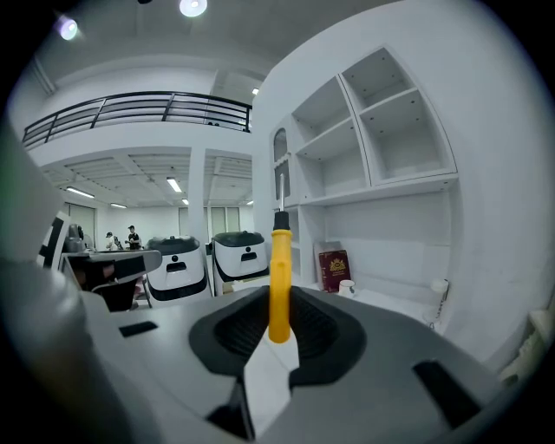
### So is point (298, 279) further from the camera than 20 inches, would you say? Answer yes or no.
Yes.

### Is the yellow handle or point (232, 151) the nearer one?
yellow handle

